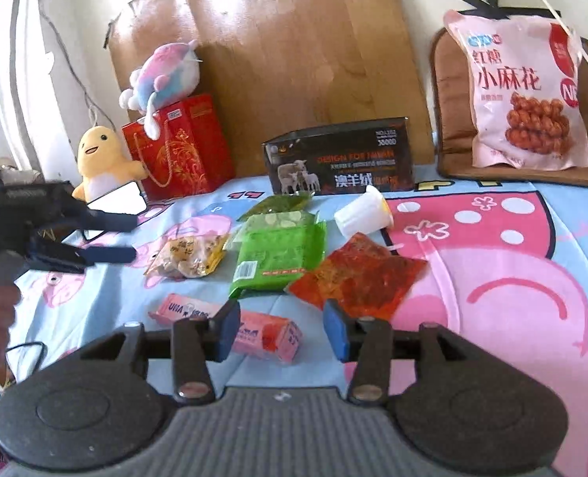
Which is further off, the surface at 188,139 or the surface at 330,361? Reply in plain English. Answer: The surface at 188,139 lies farther out.
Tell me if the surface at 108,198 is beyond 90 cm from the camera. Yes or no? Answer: No
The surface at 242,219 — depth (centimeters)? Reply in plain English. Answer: Its depth is about 37.7 cm.
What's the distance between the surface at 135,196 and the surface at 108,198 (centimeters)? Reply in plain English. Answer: About 5.9 cm, straight-line.
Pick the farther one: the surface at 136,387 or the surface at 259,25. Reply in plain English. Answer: The surface at 259,25.
